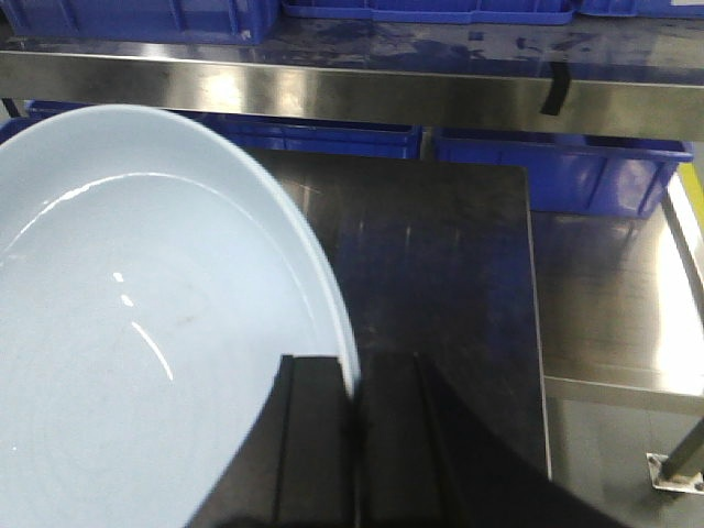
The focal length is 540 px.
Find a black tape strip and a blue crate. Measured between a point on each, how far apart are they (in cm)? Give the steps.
Black tape strip: at (561, 70), depth ≈ 55.1 cm
Blue crate: at (152, 21), depth ≈ 62.9 cm
Difference in the image plane ≈ 44.7 cm
Depth difference = 62.9 - 55.1 = 7.8 cm
Distance = √(difference in the image plane² + depth difference²) = √(44.7² + 7.8²) = 45.4 cm
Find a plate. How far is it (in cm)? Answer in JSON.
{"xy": [165, 272], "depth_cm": 17.1}
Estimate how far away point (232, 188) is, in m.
0.153
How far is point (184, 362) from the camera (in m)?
0.163
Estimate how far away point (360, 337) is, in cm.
43.4
